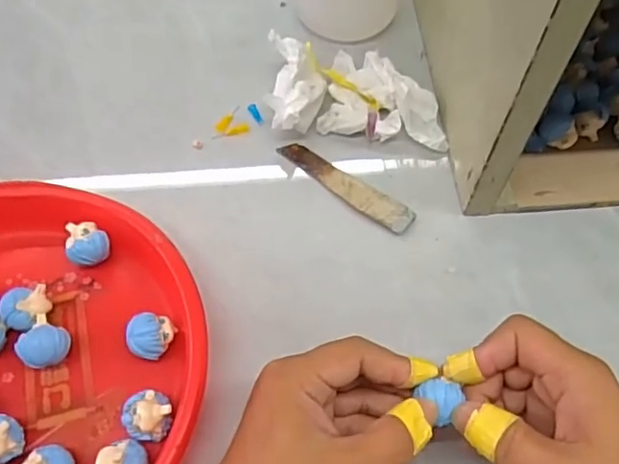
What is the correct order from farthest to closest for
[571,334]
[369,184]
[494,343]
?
[369,184]
[571,334]
[494,343]

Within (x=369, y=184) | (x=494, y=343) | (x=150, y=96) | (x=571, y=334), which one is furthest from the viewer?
(x=150, y=96)

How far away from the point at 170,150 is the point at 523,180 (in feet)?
0.89

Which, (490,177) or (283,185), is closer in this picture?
(490,177)

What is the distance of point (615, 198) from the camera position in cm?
44.0

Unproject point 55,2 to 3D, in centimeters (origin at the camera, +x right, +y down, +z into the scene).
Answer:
(-22.3, -20.2, 53.7)

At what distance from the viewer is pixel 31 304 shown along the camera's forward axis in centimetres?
37.8

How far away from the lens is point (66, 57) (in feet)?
1.66

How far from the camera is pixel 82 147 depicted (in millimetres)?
466

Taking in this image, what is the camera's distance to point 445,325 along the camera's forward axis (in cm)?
39.3

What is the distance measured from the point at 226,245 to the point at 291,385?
6.29 inches

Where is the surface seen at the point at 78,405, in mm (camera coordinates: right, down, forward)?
(-140, 106, 371)

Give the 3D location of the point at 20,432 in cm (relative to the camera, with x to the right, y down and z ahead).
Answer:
(-16.4, 11.4, 34.9)

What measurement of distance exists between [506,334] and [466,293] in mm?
104

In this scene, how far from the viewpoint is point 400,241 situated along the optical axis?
42.5cm

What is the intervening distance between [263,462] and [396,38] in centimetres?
38.8

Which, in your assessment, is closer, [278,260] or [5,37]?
[278,260]

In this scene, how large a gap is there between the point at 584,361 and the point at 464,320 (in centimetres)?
11.3

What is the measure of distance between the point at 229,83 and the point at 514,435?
1.168 feet

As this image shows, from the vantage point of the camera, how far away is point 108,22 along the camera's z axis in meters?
0.53

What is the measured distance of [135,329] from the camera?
1.200ft

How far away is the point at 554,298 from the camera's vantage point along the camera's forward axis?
0.40 meters
